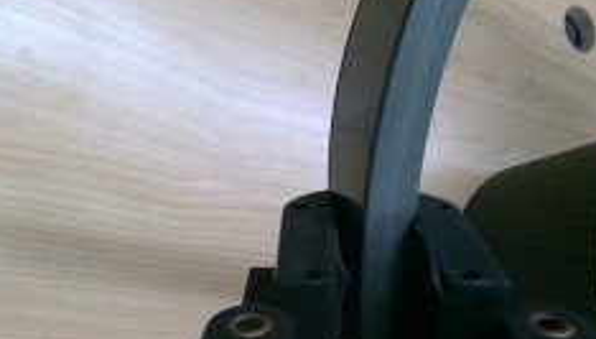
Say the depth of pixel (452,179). 469 mm
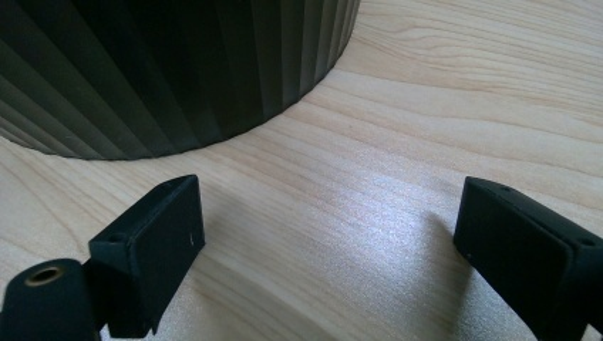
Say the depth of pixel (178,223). 73 mm
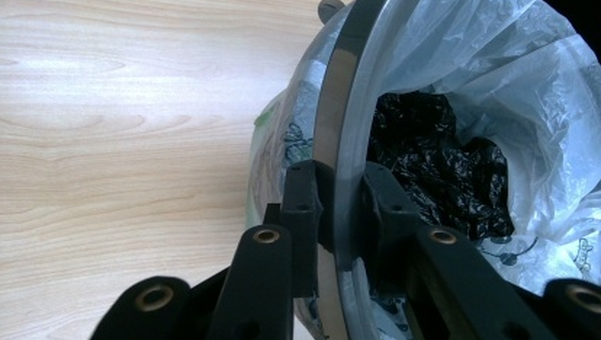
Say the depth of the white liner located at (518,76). 218 mm
